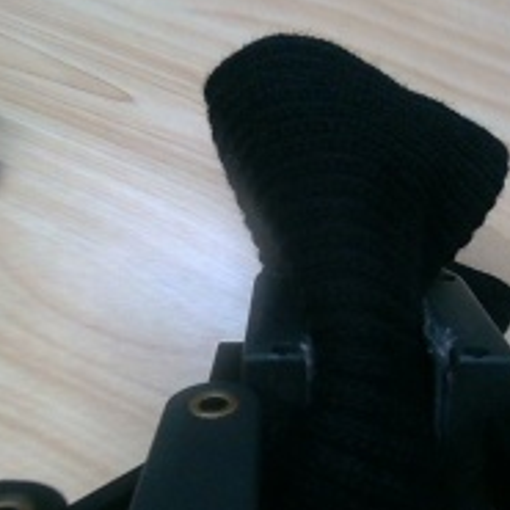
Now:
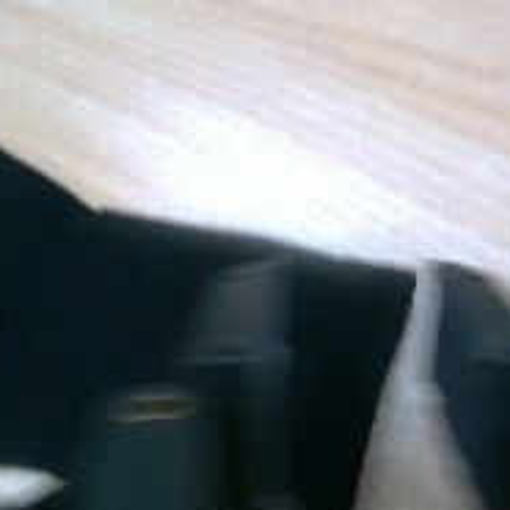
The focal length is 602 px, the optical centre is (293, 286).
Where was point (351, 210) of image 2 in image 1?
out of view
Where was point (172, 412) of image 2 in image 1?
on the gripper
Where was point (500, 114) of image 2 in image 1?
out of view
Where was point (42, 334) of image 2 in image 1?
out of view
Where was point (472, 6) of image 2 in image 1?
out of view
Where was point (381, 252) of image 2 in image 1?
out of view
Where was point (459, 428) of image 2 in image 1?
on the gripper
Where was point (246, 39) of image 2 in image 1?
out of view
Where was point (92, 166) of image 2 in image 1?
out of view
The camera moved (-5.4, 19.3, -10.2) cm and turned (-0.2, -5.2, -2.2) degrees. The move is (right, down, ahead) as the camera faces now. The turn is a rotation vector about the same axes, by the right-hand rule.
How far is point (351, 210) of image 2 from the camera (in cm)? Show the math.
Same point in image 1: out of view, so can't triangulate
Depth: about 17.5 cm
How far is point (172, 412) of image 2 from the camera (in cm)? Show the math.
Same point in image 1: it moves with the camera, so can't triangulate
Depth: about 6.8 cm
